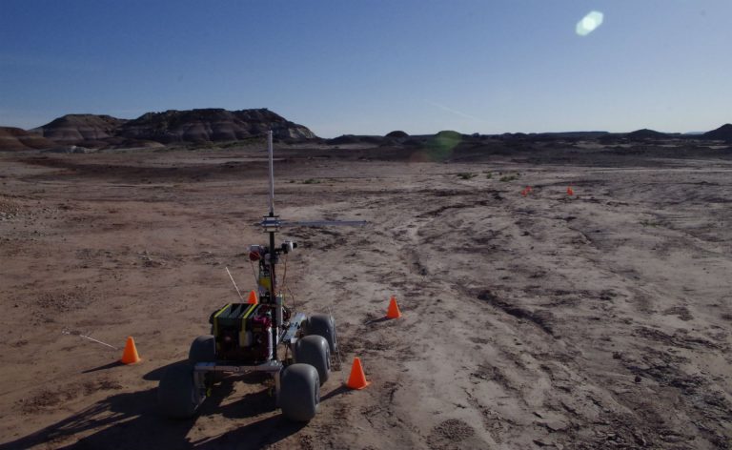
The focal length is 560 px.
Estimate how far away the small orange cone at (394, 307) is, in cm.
893.8
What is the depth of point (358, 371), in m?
6.398
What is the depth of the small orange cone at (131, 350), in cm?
709.8
